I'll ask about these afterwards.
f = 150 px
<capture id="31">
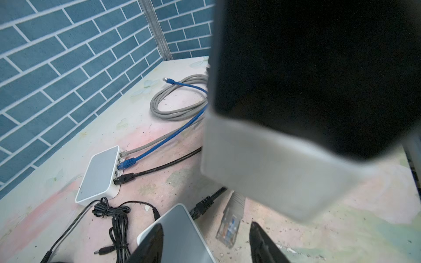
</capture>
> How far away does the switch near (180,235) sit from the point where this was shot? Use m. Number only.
0.176
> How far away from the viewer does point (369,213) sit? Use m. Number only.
0.159
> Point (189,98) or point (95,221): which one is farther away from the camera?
point (189,98)
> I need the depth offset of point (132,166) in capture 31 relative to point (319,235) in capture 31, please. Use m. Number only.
0.147
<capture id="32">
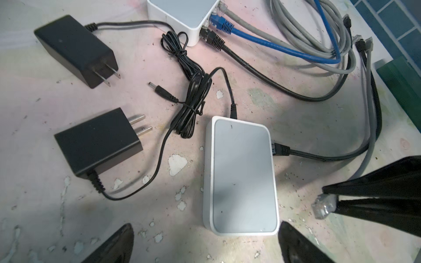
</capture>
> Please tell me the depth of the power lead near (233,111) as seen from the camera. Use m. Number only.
0.172
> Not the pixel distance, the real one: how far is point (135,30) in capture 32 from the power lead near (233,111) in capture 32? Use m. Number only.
0.154
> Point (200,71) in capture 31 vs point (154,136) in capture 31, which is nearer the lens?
point (154,136) in capture 31
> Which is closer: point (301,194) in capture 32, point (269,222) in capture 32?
point (269,222) in capture 32
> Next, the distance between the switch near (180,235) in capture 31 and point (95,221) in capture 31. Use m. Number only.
0.172
